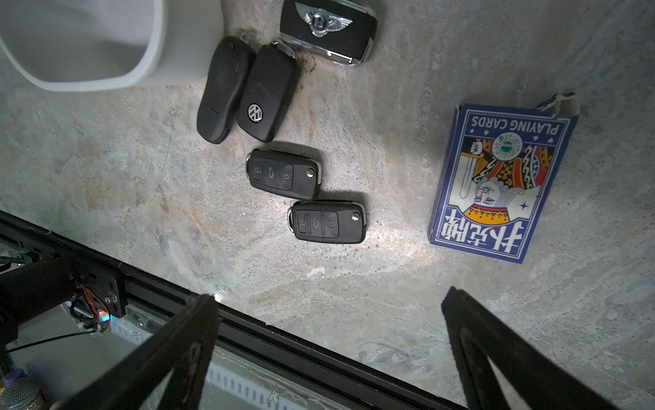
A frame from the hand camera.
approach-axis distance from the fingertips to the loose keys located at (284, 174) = 11.8 cm
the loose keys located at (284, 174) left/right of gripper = Left
